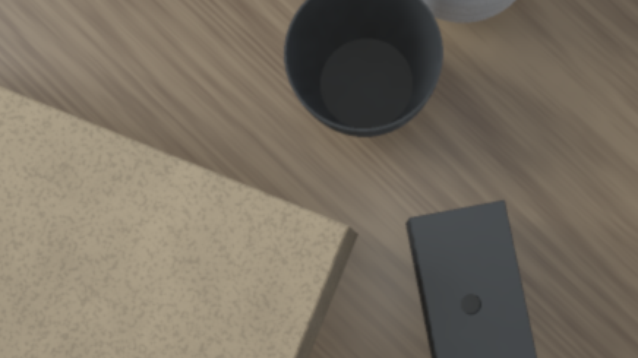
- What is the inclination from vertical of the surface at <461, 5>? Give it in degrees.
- About 6°.
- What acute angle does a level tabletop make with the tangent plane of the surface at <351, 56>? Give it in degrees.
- About 0°.
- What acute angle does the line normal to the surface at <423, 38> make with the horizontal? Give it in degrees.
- About 10°.
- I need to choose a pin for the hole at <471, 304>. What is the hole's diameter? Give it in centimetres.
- About 0.9 cm.
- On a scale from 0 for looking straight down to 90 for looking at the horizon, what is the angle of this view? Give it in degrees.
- About 9°.
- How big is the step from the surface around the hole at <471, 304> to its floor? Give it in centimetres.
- About 0.5 cm.
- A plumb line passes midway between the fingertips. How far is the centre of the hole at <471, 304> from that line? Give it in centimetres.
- About 3.0 cm.
